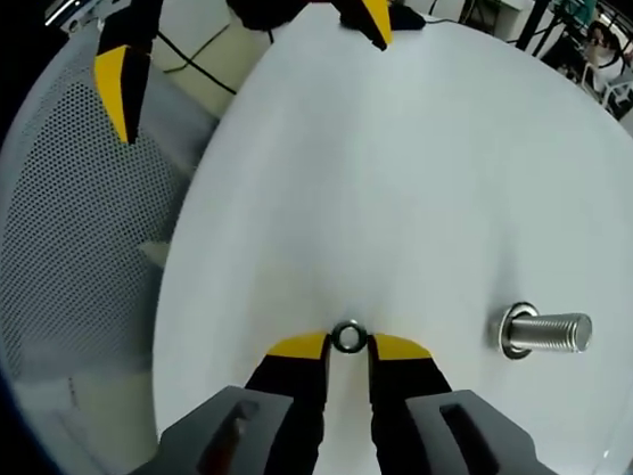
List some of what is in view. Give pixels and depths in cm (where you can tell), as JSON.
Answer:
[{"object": "upright bolt", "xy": [547, 332]}, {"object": "washer", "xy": [350, 338], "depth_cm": 12.1}]

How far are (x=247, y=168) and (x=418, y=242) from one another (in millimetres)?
121

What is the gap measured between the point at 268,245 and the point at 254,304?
3.6 centimetres

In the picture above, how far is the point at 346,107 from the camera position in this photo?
0.166m

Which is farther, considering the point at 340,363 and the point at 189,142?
the point at 189,142

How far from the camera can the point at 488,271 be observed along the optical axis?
12.2 centimetres

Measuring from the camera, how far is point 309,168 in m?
0.153

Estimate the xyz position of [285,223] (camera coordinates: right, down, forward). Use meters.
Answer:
(-0.019, -0.008, 0.144)

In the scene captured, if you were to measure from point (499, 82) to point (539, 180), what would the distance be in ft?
0.427

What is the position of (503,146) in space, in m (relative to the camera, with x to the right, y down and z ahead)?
(0.153, -0.076, 0.145)

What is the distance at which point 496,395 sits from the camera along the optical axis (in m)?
0.098

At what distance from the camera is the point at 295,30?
215 mm

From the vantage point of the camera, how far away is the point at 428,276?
12.7 centimetres

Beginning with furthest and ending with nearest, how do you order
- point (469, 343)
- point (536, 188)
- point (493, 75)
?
point (493, 75)
point (536, 188)
point (469, 343)

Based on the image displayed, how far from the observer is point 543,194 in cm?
13.1

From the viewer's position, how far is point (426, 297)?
0.123 meters

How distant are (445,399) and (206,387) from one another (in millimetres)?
135

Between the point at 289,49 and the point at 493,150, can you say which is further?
the point at 289,49
